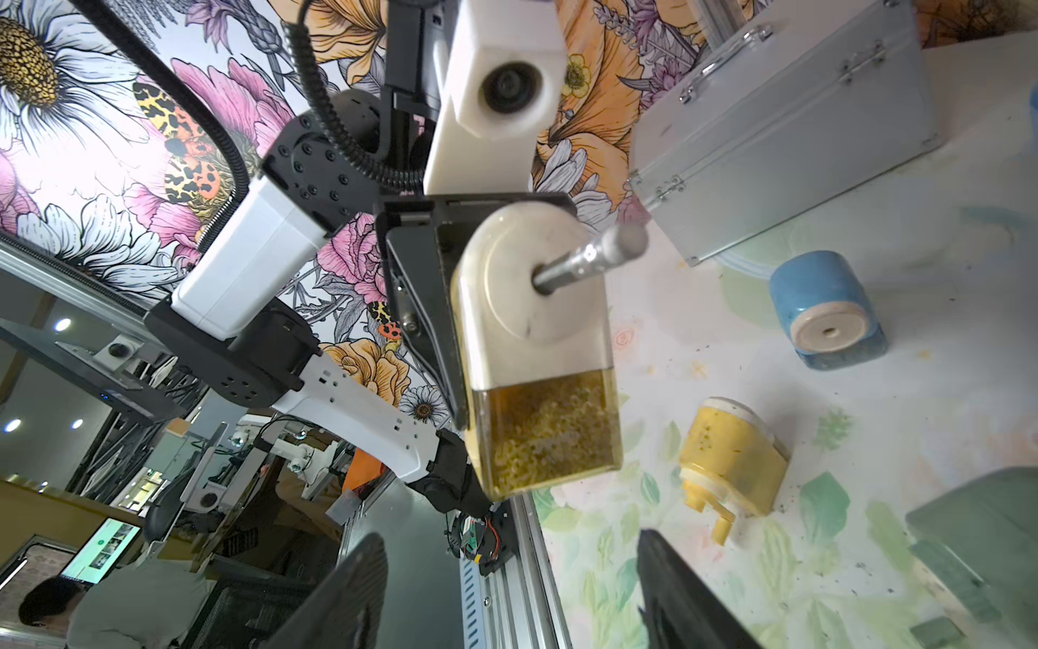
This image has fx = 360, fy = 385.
Width across the yellow sharpener at pixel [733, 461], please. 8.0 cm
Quick one: depth of the yellow sharpener at pixel [733, 461]? 28.1 cm
